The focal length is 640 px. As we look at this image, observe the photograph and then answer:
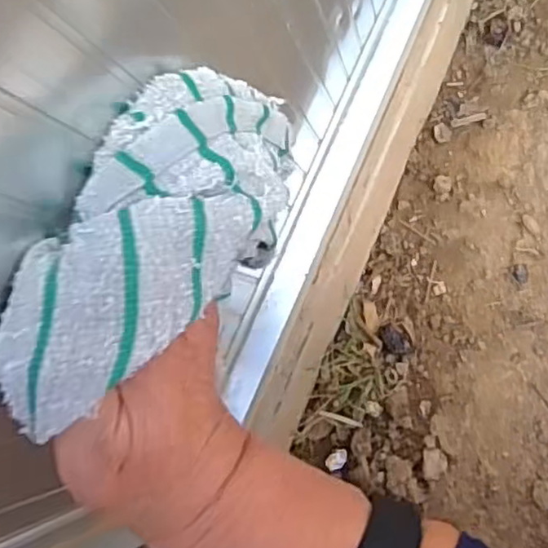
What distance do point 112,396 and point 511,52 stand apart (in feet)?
1.649

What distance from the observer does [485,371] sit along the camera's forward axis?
57.5 centimetres

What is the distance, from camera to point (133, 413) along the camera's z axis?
10.38 inches

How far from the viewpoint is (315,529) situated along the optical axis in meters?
0.284

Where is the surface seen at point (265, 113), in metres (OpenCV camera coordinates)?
(-0.004, -0.076, 0.300)

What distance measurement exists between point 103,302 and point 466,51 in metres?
0.496

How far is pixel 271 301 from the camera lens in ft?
1.678

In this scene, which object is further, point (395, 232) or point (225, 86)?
point (395, 232)

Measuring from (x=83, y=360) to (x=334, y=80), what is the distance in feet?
1.019

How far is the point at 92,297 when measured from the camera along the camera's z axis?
0.238 metres

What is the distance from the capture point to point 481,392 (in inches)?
22.51

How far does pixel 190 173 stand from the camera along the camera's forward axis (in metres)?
0.254

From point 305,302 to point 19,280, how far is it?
0.294 metres

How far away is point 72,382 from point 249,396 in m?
0.275

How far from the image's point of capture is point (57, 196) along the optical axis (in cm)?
25.7

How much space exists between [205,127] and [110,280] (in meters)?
0.070

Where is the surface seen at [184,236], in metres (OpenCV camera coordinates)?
(-0.030, -0.016, 0.244)

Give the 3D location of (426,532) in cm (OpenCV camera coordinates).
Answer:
(6.9, 10.7, 29.7)

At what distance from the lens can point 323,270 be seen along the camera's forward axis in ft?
1.717
